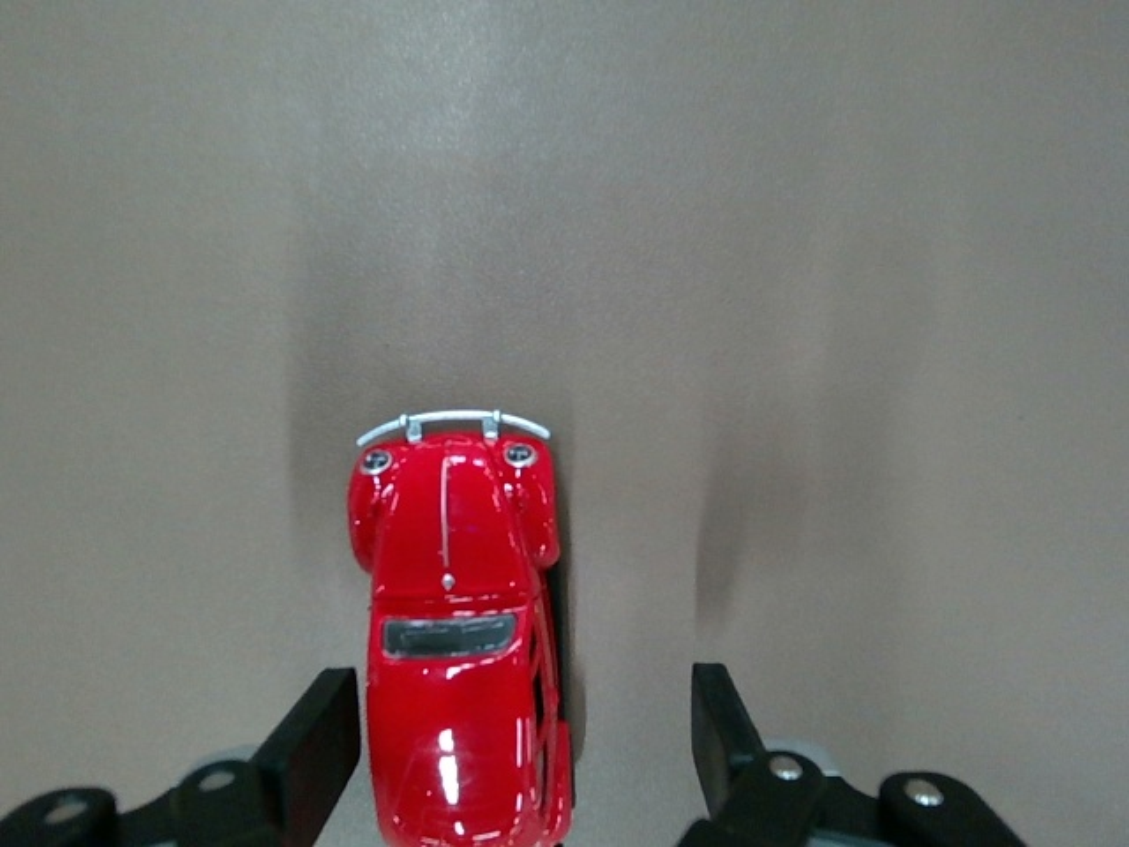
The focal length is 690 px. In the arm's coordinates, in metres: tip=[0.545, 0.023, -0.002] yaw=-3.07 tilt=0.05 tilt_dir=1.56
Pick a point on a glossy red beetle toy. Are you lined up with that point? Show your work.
Glossy red beetle toy: at (452, 503)
Where the gripper would land: (527, 689)
Gap right in the image ≈ -0.012 m
Gap up in the image ≈ 0.051 m
Image right, in the arm's axes = (cos(yaw), sin(yaw)) = (cos(-3.07), sin(-3.07)) = (-0.997, -0.072)
Image up, in the arm's axes = (-sin(yaw), cos(yaw)) = (0.072, -0.997)
Move = gap right × image right + gap up × image up = -0.012 × (-0.997, -0.072) + 0.051 × (0.072, -0.997) = (0.016, -0.050) m
New position = tip + move = (0.545, 0.023) + (0.016, -0.050) = (0.561, -0.027) m
Length of the move = √(0.016² + (-0.050)²) = 0.052 m
Lined up (within 0.02 m)? 0.052 ≥ 0.02, so no
